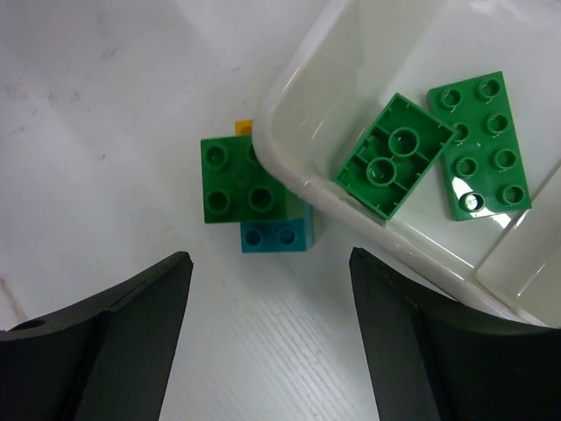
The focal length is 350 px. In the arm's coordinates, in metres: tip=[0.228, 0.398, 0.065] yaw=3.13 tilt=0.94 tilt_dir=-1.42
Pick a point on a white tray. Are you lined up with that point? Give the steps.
White tray: pixel (443, 39)
Where the gripper would land, going straight down: (276, 255)
Offset right in the picture ≈ 0.080 m
Offset up in the picture ≈ 0.103 m
Picture right, in the arm's axes = (cos(yaw), sin(yaw)) = (cos(3.13), sin(3.13)) = (-1.000, 0.012)
Picture up, in the arm's axes = (-sin(yaw), cos(yaw)) = (-0.012, -1.000)
Move = offset right × picture right + offset up × picture up = 0.080 × (-1.000, 0.012) + 0.103 × (-0.012, -1.000) = (-0.081, -0.102) m
New position = tip + move = (0.228, 0.398) + (-0.081, -0.102) = (0.147, 0.296) m
Length of the move = √((-0.081)² + (-0.102)²) = 0.130 m
Lined up (within 0.02 m)? 0.130 ≥ 0.02, so no
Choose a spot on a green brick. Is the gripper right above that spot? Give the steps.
Green brick: pixel (486, 183)
Where the gripper would land, going straight down: (276, 255)
Offset right in the picture ≈ 0.094 m
Offset up in the picture ≈ 0.031 m
Picture right, in the arm's axes = (cos(yaw), sin(yaw)) = (cos(3.13), sin(3.13)) = (-1.000, 0.012)
Picture up, in the arm's axes = (-sin(yaw), cos(yaw)) = (-0.012, -1.000)
Move = offset right × picture right + offset up × picture up = 0.094 × (-1.000, 0.012) + 0.031 × (-0.012, -1.000) = (-0.094, -0.030) m
New position = tip + move = (0.228, 0.398) + (-0.094, -0.030) = (0.134, 0.368) m
Length of the move = √((-0.094)² + (-0.030)²) = 0.099 m
Lined up (within 0.02 m)? 0.099 ≥ 0.02, so no
